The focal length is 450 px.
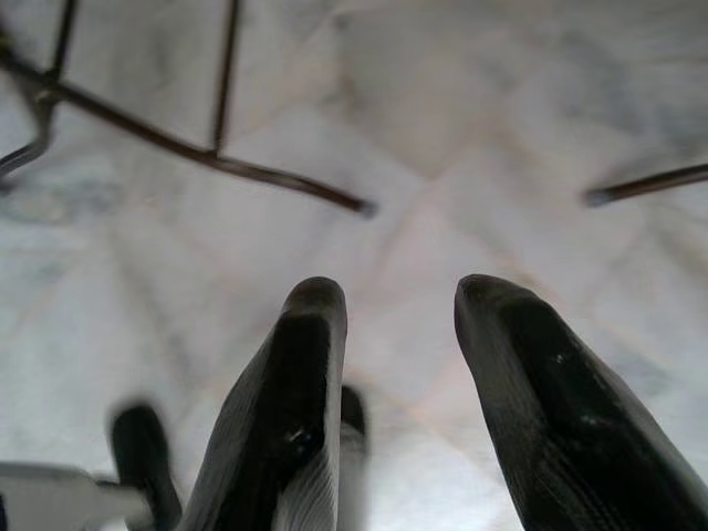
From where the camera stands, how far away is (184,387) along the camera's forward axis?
25.86 inches

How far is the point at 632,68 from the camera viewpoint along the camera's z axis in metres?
0.811

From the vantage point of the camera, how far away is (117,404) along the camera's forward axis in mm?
664

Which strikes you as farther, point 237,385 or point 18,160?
point 18,160

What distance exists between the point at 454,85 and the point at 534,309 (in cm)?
82.0

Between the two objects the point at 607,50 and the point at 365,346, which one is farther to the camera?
the point at 607,50

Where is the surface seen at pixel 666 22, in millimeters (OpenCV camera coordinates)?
(573, -444, 820)

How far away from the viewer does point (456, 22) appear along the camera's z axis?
32.69 inches

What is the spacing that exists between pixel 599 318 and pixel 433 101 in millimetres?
455

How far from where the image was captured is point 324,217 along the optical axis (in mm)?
721

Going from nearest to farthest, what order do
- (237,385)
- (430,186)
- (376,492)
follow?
(237,385) → (376,492) → (430,186)

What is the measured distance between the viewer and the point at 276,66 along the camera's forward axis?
82.8 centimetres

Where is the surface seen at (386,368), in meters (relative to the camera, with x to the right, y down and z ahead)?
(0.045, 0.149, 0.634)

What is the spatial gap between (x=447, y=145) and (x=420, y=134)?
0.050 metres

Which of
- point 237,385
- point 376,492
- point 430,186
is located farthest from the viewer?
point 430,186

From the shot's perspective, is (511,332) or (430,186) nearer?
(511,332)

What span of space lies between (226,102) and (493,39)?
0.511m

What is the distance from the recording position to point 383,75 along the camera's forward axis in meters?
0.817

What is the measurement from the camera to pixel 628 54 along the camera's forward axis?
0.814 metres

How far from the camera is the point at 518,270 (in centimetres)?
68.2

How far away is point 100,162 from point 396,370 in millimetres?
644

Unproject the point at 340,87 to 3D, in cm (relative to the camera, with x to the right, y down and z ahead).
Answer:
(-2.7, -32.1, 81.4)

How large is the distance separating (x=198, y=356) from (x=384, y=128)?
488 millimetres
